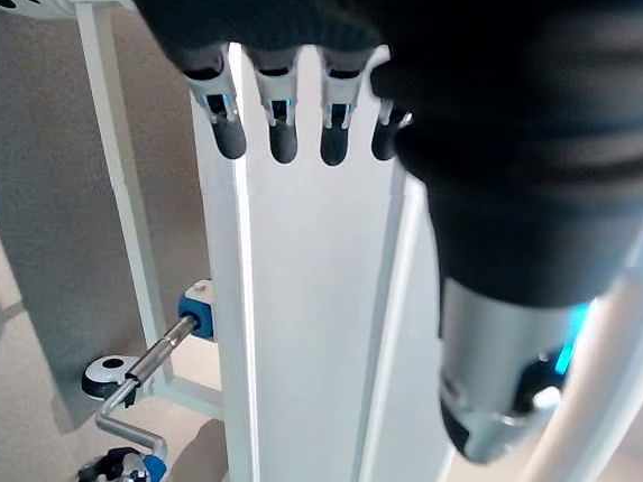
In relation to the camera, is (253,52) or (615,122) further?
(253,52)

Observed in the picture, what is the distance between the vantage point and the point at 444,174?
60 mm

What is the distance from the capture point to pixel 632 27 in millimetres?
47

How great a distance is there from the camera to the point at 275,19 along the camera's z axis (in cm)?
7.2

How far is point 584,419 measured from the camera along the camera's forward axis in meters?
0.17

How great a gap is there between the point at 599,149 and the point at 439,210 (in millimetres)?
23

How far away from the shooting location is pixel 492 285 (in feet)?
0.20

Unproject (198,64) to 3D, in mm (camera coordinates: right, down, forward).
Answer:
(-34, -48, 99)

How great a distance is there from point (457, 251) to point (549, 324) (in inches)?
0.78

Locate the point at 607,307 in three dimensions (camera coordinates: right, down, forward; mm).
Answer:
(131, 31, 162)

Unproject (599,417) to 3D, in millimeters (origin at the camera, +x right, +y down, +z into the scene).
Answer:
(136, 87, 168)

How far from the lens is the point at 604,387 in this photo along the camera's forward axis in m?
0.17

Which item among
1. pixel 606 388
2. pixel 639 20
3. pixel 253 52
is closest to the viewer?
pixel 639 20

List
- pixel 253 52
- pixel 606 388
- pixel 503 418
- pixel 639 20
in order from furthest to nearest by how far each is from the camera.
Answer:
pixel 606 388
pixel 253 52
pixel 503 418
pixel 639 20

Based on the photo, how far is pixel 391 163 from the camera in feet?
0.58

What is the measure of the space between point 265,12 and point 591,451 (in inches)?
9.20

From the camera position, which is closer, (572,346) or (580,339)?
(572,346)

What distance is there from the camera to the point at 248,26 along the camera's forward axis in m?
0.07

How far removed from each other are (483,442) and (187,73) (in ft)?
0.40

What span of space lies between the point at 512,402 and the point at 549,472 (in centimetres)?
18.1

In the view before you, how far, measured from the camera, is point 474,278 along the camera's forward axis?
6.4 centimetres

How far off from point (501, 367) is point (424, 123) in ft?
0.15

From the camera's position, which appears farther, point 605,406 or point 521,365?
point 605,406
